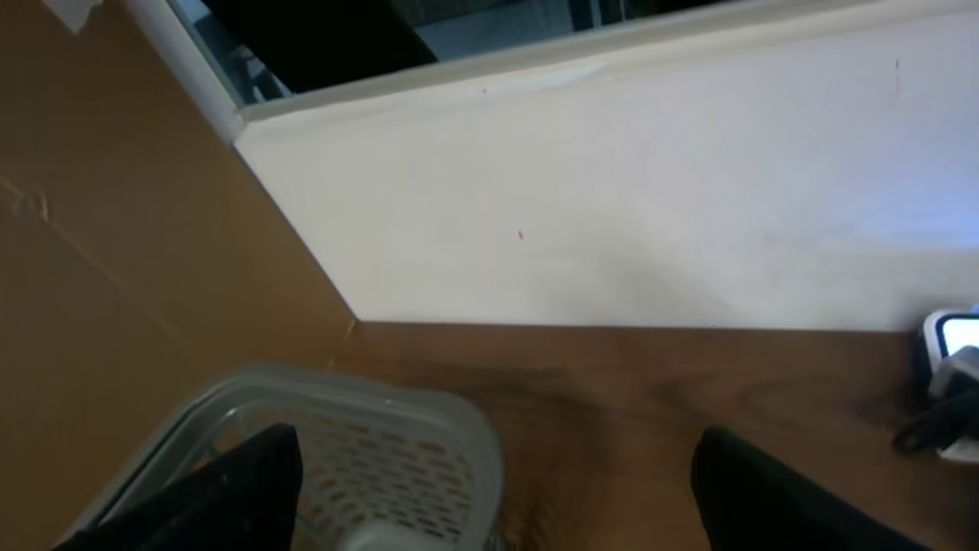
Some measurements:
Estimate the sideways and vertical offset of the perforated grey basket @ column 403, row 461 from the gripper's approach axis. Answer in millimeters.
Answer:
Move 73 mm to the left and 239 mm down.
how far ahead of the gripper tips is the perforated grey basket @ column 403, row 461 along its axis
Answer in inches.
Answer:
About 8.8 in, forward only.
